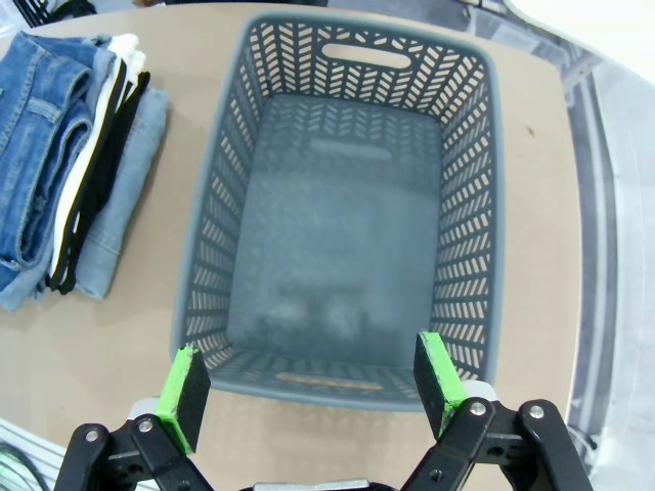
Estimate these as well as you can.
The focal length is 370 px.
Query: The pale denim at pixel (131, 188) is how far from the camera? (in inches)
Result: roughly 13.1 in
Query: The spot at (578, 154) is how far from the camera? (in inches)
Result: roughly 56.2 in
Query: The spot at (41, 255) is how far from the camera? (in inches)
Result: roughly 10.0 in
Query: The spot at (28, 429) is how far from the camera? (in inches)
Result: roughly 12.4 in
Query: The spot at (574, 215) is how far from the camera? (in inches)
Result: roughly 15.6 in
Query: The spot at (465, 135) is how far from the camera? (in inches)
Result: roughly 12.8 in
